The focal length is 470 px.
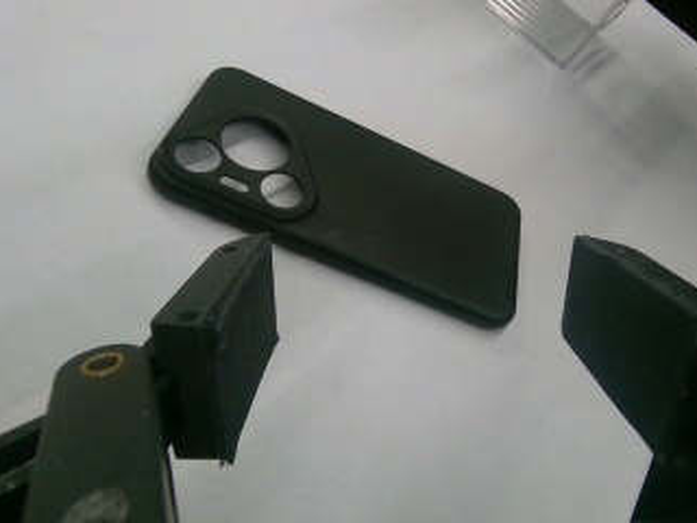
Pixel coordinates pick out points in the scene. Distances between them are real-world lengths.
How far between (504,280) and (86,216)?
6.78 inches

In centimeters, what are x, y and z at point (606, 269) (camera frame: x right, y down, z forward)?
(5.1, 0.1, 9.0)

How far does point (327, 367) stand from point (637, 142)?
29.2 cm

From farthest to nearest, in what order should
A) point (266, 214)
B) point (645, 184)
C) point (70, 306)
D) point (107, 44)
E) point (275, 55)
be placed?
point (645, 184) → point (275, 55) → point (107, 44) → point (266, 214) → point (70, 306)

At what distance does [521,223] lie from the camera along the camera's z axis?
25.0 cm

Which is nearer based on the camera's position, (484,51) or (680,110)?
(484,51)

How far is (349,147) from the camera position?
221 millimetres

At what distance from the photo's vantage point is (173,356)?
0.070m

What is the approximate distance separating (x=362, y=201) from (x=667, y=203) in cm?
23.1

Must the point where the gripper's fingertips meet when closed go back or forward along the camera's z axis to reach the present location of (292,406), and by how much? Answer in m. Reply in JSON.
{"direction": "forward", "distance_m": 0.056}

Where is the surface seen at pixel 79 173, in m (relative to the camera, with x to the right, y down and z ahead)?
(-0.101, -0.033, 0.183)

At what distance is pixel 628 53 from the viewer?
15.38 inches

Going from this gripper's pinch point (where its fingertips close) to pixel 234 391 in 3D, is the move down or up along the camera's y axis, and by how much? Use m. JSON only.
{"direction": "down", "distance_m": 0.019}

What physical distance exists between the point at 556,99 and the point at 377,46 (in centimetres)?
13.3

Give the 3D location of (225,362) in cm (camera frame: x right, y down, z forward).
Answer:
(-1.9, 1.6, 7.4)

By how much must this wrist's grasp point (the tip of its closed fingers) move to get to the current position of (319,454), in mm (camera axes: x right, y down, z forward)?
(-26, 64, 51)

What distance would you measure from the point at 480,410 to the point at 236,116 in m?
0.160

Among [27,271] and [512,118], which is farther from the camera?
[512,118]

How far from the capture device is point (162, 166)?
0.599ft

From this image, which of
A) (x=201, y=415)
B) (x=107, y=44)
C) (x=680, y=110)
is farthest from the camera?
(x=680, y=110)

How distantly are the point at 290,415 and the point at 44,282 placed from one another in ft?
0.305

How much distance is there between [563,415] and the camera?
0.201 metres

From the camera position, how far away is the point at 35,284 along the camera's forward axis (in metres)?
0.160

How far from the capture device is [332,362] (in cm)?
17.9

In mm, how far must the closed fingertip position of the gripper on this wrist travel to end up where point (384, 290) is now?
91

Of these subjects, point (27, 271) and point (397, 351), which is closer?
point (27, 271)

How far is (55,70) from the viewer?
20.2 cm
